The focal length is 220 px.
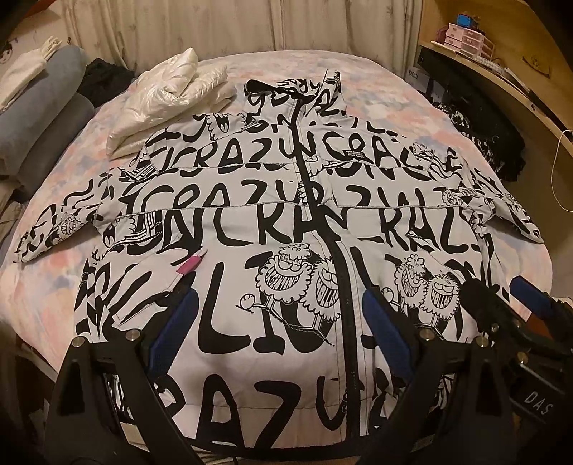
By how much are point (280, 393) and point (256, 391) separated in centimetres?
2.3

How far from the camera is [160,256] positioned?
267mm

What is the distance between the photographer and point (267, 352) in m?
0.19

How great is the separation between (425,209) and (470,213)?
117 mm

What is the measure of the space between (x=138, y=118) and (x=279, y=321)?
54.4cm

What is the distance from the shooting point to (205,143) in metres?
0.46

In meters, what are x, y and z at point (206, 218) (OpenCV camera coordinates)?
(-0.115, -0.017, 0.315)

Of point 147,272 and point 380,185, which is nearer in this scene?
point 147,272

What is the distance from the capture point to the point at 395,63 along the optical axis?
44.63 inches

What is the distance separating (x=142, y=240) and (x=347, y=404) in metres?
0.35

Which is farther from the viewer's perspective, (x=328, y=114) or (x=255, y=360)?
(x=328, y=114)

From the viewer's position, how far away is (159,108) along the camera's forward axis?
397 millimetres

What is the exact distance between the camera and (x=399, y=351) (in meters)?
0.07

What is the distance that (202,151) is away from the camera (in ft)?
1.39

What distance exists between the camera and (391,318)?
3.50 inches

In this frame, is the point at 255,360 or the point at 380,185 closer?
the point at 255,360

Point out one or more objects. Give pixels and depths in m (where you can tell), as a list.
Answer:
- printed jacket [272, 228]: 0.307 m
- folded white garment [172, 93]
- bed [64, 286]

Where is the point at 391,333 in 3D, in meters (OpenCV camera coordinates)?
(0.049, 0.048, 0.084)
